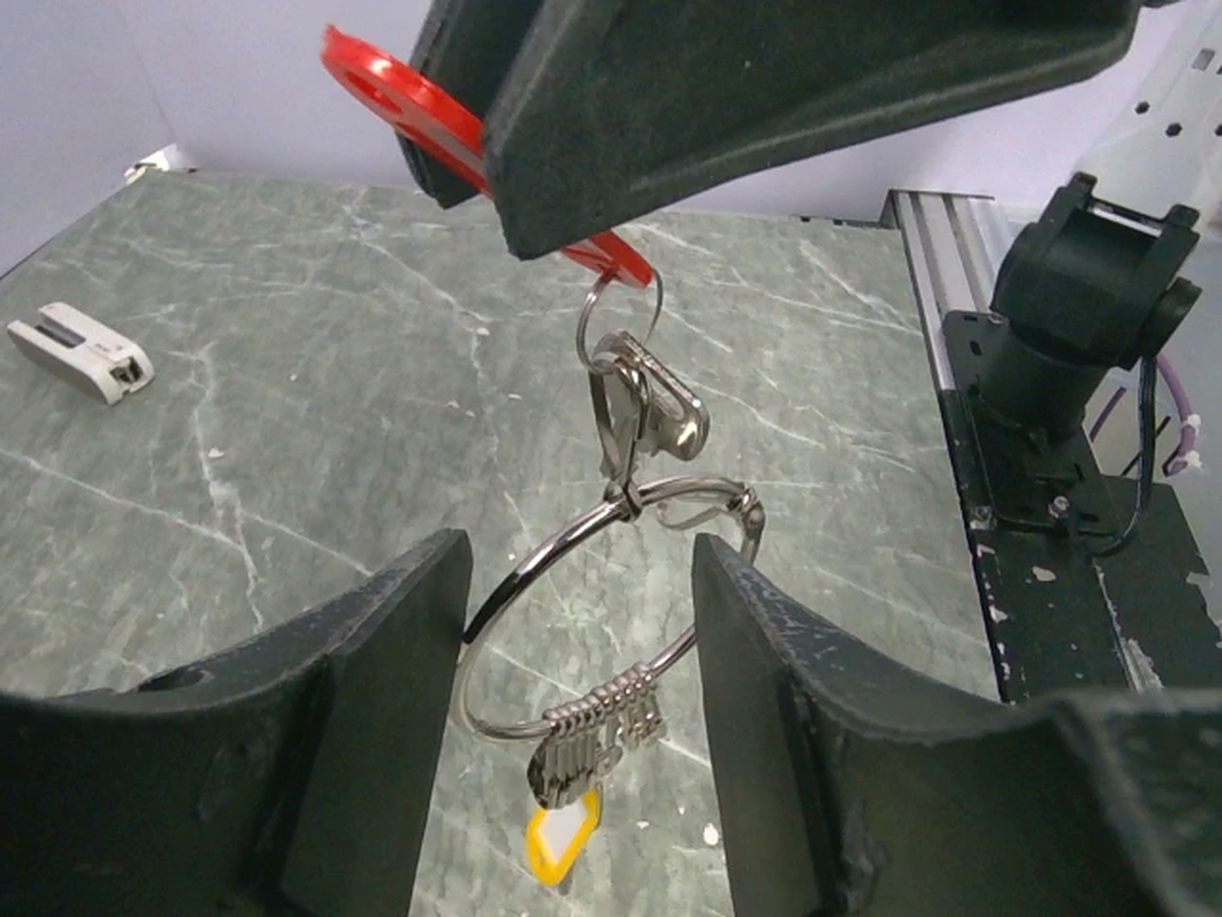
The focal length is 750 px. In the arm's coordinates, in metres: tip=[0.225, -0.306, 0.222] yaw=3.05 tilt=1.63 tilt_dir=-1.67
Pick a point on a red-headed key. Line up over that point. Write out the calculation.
Red-headed key: at (384, 85)
Spot straight below the gripper: (615, 557)
Error right in the picture: about -0.022 m
Error up in the picture: about -0.009 m, after correcting for the viewing angle (in raw pixels, the point is above the landing spot)
Picture right, in the arm's axes = (cos(yaw), sin(yaw)) = (cos(3.05), sin(3.05)) = (-0.996, 0.091)
Picture up, in the arm's axes = (-sin(yaw), cos(yaw)) = (-0.091, -0.996)
Move = error right * picture right + error up * picture up = -0.022 * (-0.996, 0.091) + (-0.009) * (-0.091, -0.996) = (0.023, 0.007) m
New position = tip + move = (0.225, -0.306) + (0.023, 0.007) = (0.248, -0.299) m
Distance to move = sqrt(0.023^2 + 0.007^2) = 0.024 m
Lined up before moving (within 0.02 m)? 0.024 >= 0.02, so no
